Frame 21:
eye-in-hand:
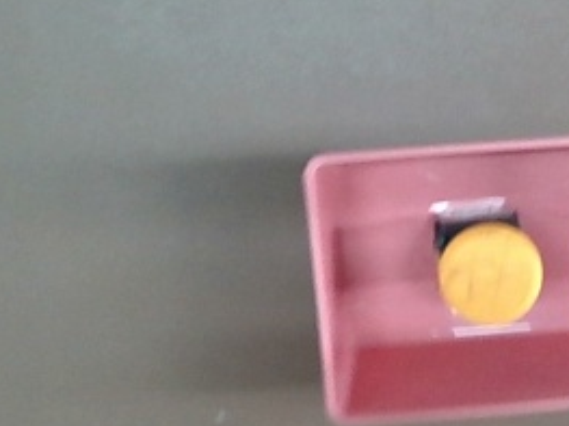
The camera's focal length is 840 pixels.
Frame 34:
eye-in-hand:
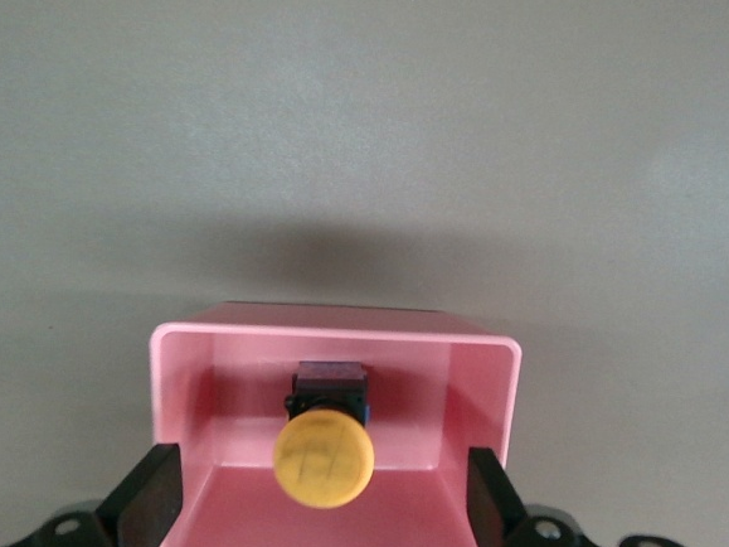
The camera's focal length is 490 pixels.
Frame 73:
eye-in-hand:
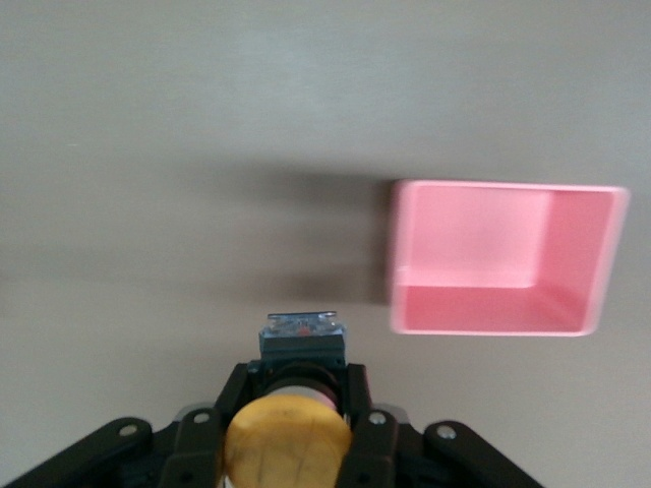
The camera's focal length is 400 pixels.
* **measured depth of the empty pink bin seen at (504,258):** 339 millimeters
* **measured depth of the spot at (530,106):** 304 millimeters
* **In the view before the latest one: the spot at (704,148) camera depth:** 264 millimeters
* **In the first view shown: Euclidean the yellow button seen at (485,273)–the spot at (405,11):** 131 millimeters
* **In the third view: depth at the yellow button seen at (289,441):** 109 millimeters
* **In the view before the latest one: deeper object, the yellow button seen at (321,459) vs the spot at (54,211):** The spot at (54,211)
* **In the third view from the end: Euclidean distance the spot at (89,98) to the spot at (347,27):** 119 millimeters
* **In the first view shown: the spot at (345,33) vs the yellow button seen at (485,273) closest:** The yellow button seen at (485,273)
